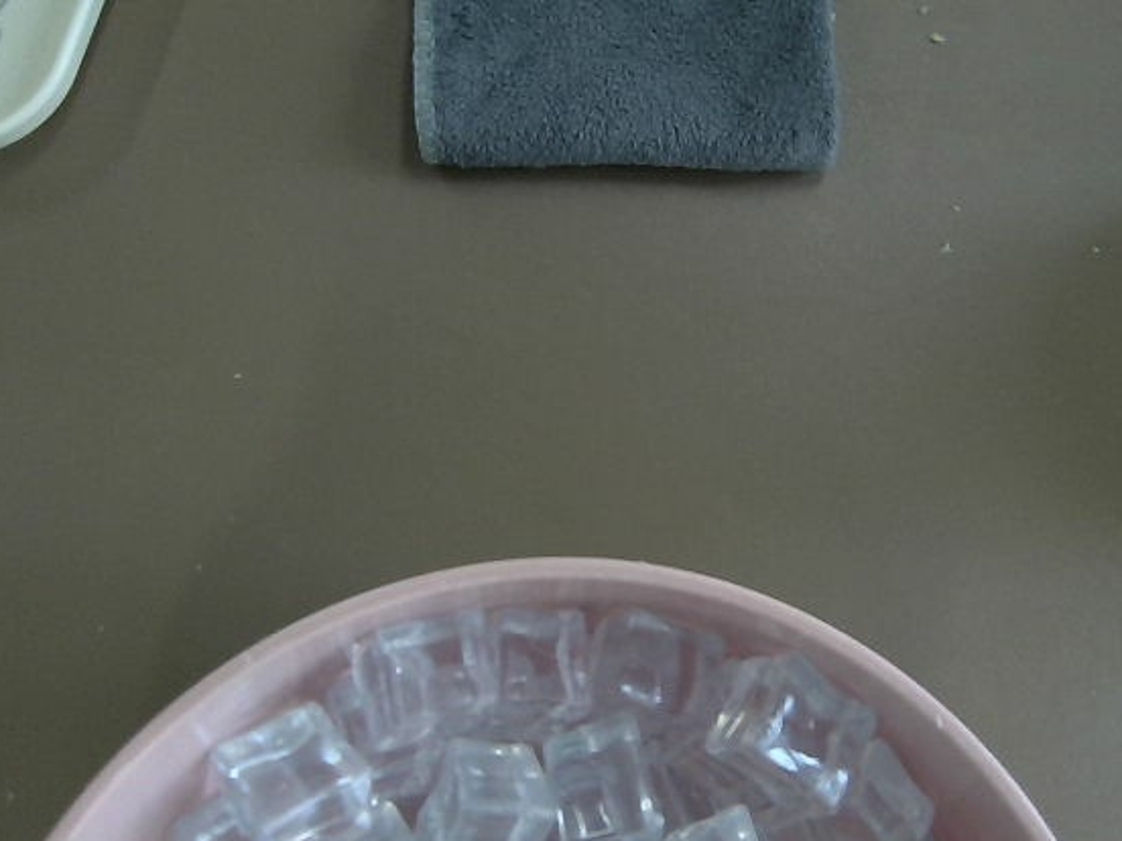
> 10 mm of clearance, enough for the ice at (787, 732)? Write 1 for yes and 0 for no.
0
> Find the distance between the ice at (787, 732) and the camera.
About 194 mm.
